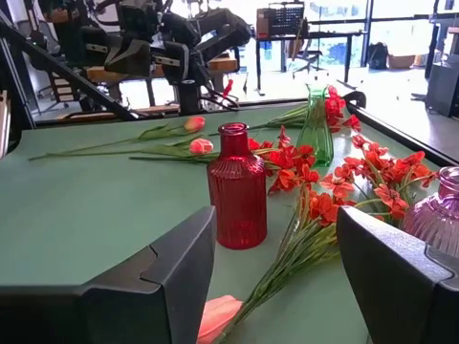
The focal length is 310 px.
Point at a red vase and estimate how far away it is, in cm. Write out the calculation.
Position in the image: (235, 171)
Edge pixels: (235, 123), (238, 248)
Size in the image = √((238 - 235)² + (248 - 123)²) = 125 px
Actual size ≈ 12.6 cm
Distance = focal length × actual size / size in the image = 310 × 12.6 / 125 = 31.2 cm
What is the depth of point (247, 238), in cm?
31.4
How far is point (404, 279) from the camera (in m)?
0.068
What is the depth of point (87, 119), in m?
0.760
